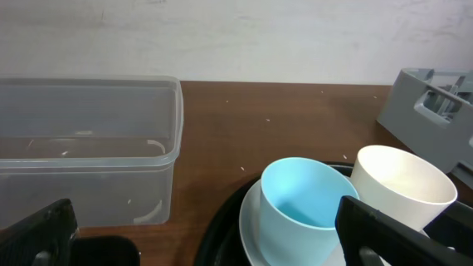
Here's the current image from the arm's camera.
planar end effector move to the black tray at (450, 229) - right by 26.8 cm; down by 16.9 cm
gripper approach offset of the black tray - 14.0 cm
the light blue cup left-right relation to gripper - right
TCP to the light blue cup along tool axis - 12.8 cm
